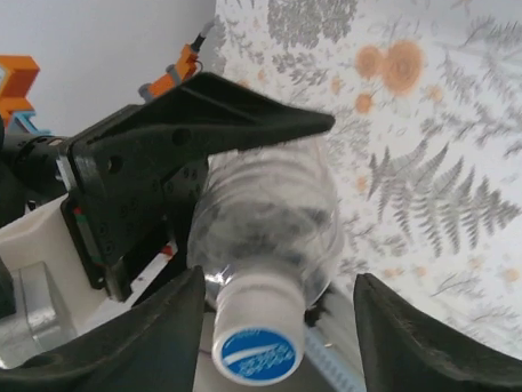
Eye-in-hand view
The bottle @ (265, 240) or the blue label @ (257, 354): which one is farther away from the camera? Return JSON.
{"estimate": "bottle"}
For a two-finger grasp, how wide is the blue label @ (257, 354) (inches)? Return JSON.
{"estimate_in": 0.9}
what is distance between the blue label @ (257, 354) and the bottle @ (265, 240)
Measure in inches. Return JSON.
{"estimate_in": 1.8}
